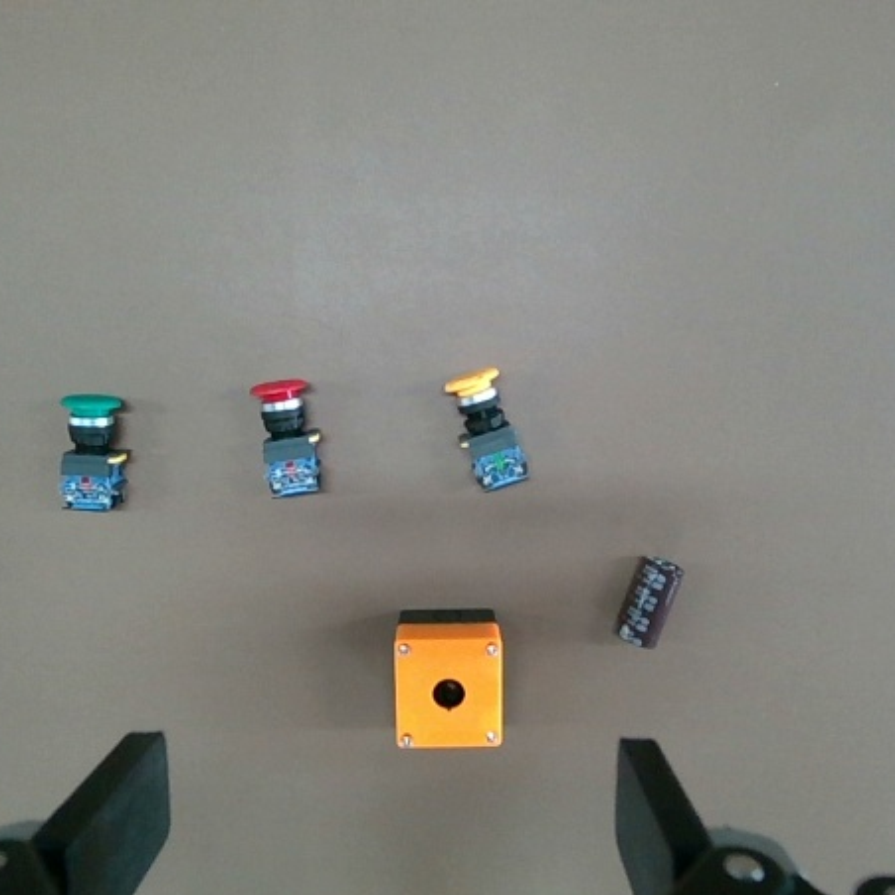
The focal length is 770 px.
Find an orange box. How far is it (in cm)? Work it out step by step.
Pixel: (448, 652)
Edges: (448, 610), (448, 747)
Size in the image = 747 - 610 = 137 px
True size ≈ 9.4 cm
Distance = focal length × true size / size in the image = 770 × 9.4 / 137 = 52.8 cm
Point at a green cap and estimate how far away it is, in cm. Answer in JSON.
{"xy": [82, 404], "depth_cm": 51.7}
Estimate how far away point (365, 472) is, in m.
0.553
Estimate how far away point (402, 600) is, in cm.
57.0
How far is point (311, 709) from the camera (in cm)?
58.3
